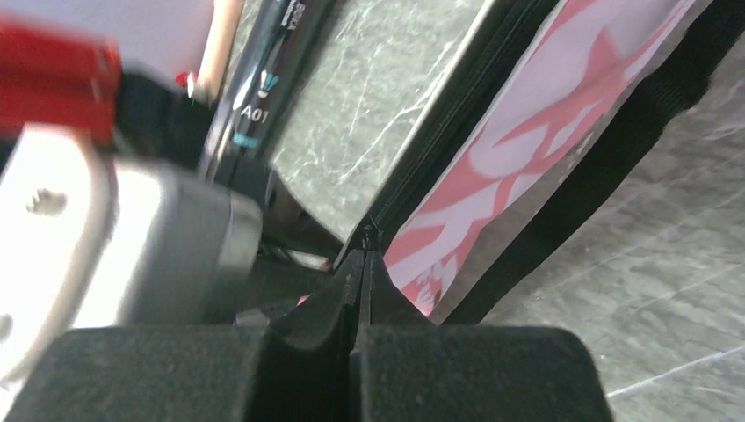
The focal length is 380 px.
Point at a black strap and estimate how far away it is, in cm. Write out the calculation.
Position in the image: (669, 92)
Edges: (586, 155), (619, 184)
Size in pixels = √((619 − 586)² + (184 − 155)²) = 44 px
Real size ≈ 2.9 cm
Distance = focal length × real size ÷ size in pixels = 380 × 2.9 ÷ 44 = 25.0 cm
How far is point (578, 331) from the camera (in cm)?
27.7
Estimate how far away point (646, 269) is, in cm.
25.1
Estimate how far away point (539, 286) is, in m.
0.294
